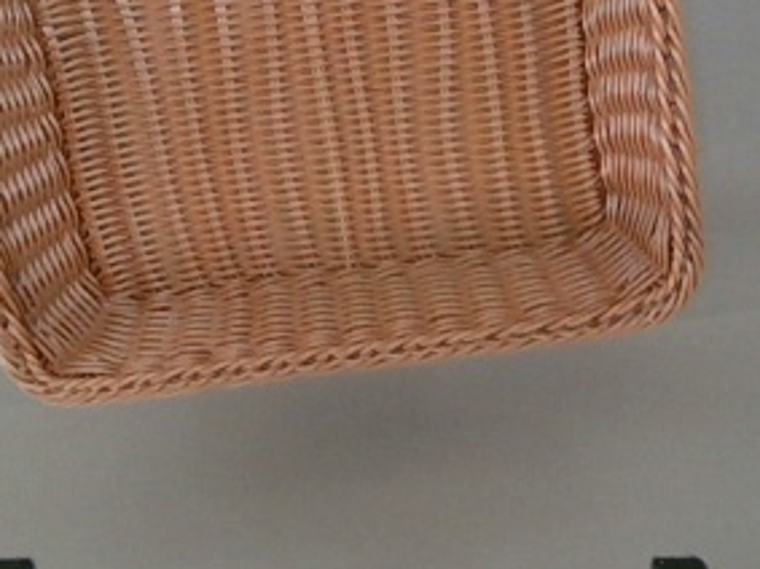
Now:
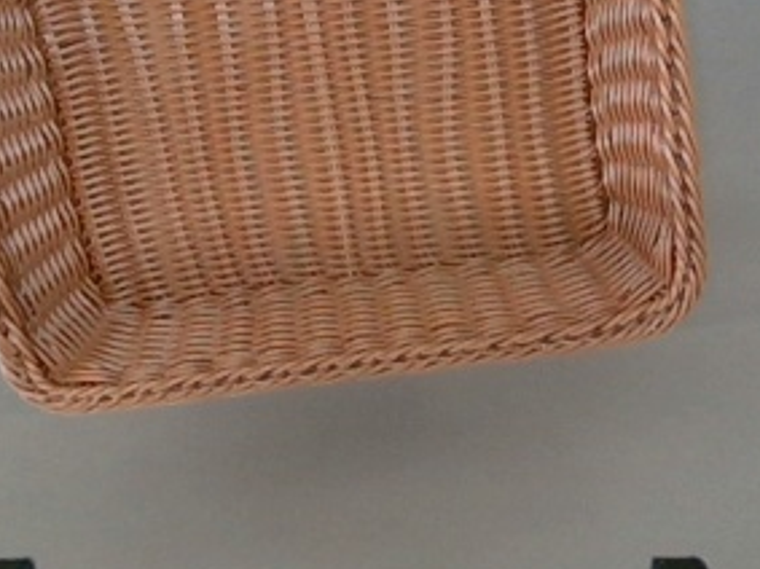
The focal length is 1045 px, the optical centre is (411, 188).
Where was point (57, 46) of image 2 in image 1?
[56, 39]
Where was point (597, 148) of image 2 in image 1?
[595, 140]
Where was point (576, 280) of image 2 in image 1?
[573, 271]
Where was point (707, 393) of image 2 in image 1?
[705, 384]
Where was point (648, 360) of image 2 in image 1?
[646, 352]
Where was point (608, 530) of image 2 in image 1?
[606, 521]
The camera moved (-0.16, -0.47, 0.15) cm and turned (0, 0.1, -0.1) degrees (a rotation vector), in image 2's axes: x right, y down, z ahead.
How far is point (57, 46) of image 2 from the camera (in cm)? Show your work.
Match in image 1: (56, 39)
Lens distortion: small
With the camera's turn undone = (56, 39) rotated by (0, -0.1, 0.1) degrees = (54, 38)
Disparity in y = 38 - 46 = -8 px, too small to triangulate
Depth ≈ 52.3 cm
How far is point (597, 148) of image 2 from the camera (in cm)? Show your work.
Match in image 1: (595, 140)
Lens distortion: small
With the camera's turn undone = (595, 140) rotated by (0, -0.1, 0.1) degrees = (593, 140)
Disparity in y = 140 - 148 = -8 px, too small to triangulate
Depth ≈ 53.4 cm
